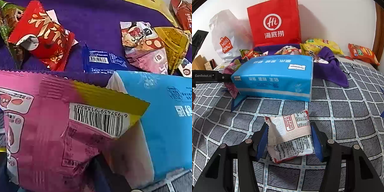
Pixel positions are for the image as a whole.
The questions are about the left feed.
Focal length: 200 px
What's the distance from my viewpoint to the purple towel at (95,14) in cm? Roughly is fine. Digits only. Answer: 32
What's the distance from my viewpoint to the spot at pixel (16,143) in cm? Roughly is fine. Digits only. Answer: 9
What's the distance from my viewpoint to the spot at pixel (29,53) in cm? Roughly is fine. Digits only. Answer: 19
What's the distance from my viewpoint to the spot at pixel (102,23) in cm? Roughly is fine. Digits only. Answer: 30
